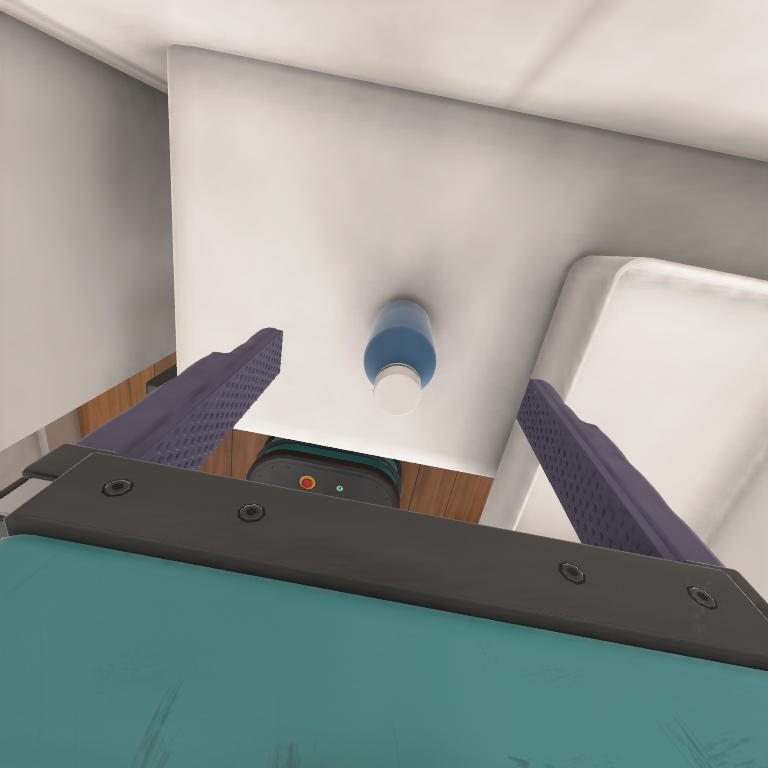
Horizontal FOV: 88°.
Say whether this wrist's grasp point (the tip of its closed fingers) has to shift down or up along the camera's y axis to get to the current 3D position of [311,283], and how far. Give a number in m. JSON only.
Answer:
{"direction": "up", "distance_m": 0.073}

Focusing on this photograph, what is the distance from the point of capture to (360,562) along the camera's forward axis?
6.5cm

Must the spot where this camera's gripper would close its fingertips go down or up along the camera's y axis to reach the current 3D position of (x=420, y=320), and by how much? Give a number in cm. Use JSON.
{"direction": "up", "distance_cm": 3.7}

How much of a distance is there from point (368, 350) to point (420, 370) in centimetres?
3.4

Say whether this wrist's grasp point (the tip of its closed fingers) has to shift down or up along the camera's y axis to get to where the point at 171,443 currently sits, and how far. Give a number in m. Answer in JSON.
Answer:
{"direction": "down", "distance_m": 0.021}

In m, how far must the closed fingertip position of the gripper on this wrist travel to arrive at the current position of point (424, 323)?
0.064

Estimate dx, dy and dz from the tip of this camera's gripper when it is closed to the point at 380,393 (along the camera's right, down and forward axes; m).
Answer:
(-0.012, 0.009, -0.014)

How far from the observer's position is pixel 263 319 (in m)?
0.318

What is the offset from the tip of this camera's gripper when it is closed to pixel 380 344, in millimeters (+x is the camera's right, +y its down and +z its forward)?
(-12, -18, 14)

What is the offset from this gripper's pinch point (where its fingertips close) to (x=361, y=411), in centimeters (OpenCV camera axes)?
(-3.0, 2.9, 13.7)

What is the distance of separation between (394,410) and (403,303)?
0.117 metres

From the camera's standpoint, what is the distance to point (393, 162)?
0.268 m

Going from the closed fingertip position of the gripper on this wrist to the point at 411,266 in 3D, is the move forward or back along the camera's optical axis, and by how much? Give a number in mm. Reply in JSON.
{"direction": "forward", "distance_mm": 86}

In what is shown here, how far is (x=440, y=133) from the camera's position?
26.0 cm

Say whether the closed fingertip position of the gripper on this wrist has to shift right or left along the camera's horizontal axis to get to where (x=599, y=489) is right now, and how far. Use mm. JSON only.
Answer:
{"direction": "right", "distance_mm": 59}

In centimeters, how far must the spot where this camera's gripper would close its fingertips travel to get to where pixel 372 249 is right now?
12.8

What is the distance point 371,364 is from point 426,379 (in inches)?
1.29

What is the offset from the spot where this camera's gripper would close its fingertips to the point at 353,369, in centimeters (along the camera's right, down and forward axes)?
(-3.5, -0.7, 12.2)

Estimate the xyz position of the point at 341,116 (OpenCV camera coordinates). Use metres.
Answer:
(-0.028, -0.176, 0.260)

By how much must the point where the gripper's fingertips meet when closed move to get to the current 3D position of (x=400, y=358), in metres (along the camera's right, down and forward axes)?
(-0.001, -0.009, 0.003)
